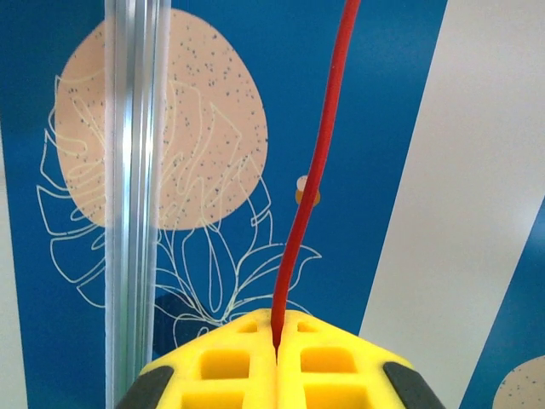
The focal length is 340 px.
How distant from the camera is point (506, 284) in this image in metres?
0.32

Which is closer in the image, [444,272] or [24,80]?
[24,80]

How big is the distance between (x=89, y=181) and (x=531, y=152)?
1.328ft

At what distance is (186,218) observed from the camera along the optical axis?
381 millimetres

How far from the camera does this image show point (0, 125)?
23.1cm

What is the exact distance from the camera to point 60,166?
28.6 cm

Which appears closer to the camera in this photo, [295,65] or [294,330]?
[294,330]

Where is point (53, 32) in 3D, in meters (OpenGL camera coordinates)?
(-0.168, 0.131, -0.254)

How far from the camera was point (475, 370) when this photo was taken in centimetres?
35.0

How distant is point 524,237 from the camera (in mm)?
307

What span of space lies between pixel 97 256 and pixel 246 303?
0.564 ft

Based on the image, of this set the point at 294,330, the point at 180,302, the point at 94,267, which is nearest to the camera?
the point at 294,330

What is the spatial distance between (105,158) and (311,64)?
22.2cm

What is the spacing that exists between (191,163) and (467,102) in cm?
27.2

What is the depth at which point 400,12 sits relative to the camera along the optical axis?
0.931 feet

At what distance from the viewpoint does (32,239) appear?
10.79 inches

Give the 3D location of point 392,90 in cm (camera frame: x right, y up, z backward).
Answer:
(10.7, 10.2, -30.1)

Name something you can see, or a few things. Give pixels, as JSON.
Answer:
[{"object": "red cable", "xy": [314, 170]}]
